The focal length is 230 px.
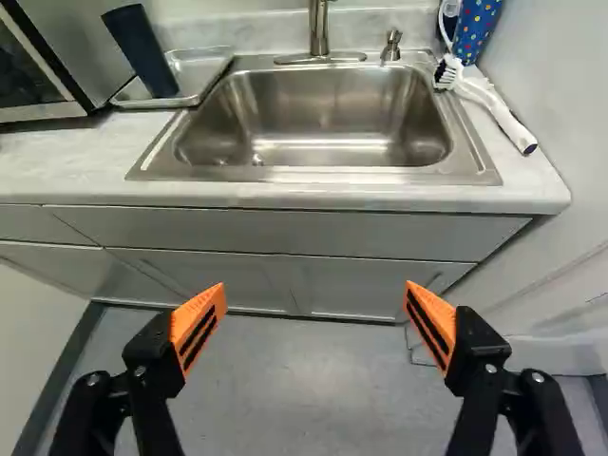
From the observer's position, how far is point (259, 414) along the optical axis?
906mm

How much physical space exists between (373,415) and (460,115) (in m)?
1.048

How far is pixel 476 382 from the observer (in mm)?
99

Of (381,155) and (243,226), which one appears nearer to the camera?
(243,226)

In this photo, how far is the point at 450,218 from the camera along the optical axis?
1.239 ft

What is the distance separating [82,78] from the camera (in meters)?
0.461

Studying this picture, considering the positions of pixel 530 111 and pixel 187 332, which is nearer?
pixel 187 332

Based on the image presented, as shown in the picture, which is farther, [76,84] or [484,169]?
[76,84]

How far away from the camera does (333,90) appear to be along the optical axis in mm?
658

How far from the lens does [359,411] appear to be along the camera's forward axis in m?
0.903

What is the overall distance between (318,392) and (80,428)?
103.8 cm

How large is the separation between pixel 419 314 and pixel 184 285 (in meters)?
0.853

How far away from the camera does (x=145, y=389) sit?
3.80 inches

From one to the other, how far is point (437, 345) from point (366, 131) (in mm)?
734

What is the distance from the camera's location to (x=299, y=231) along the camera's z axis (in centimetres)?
44.7

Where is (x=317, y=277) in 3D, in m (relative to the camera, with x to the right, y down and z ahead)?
(0.014, 0.114, 0.650)

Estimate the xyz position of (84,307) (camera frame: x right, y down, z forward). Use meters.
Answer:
(-1.137, 0.345, 1.111)

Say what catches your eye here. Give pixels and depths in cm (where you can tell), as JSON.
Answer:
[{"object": "shallow metal tray", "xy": [204, 72]}, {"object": "dark blue cup", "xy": [143, 52], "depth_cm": 48.9}, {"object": "white brush", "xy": [494, 104], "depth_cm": 42.7}, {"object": "blue dotted container", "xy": [476, 28], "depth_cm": 49.9}, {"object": "steel sink basin", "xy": [313, 120], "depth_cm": 72.7}]
